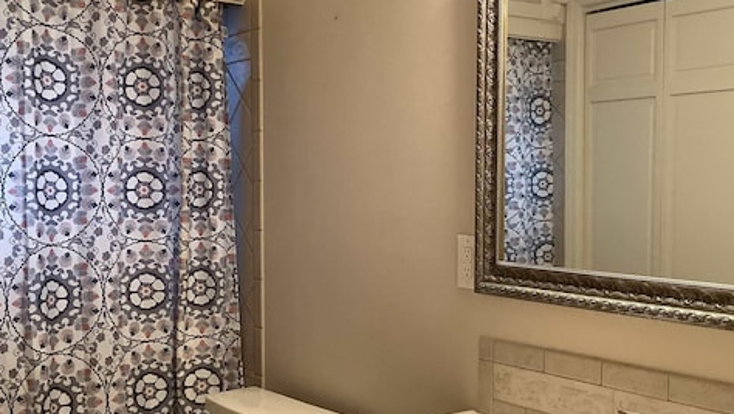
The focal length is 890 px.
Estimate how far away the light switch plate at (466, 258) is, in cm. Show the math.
Opposite edges: (465, 234), (465, 289)
Actual span ≈ 12.8 cm
Apparent span = 289 - 234 = 55 px
Distance = focal length · actual span / apparent span = 890 · 12.8 / 55 = 207.1 cm
